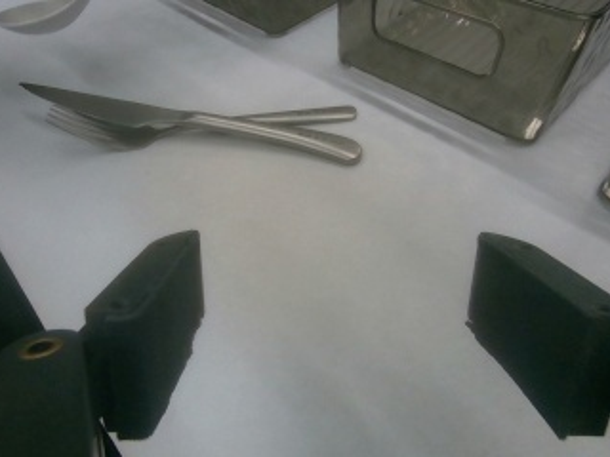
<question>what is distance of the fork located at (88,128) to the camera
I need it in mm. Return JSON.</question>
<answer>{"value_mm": 274}</answer>
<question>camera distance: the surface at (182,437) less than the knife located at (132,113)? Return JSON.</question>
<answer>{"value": true}</answer>
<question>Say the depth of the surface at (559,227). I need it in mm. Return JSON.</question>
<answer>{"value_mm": 209}</answer>
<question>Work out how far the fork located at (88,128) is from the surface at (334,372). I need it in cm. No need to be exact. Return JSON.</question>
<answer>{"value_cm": 23}</answer>
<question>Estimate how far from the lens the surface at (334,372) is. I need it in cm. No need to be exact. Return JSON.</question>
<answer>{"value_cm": 17}</answer>
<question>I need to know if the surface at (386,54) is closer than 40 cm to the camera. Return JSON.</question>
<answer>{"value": true}</answer>
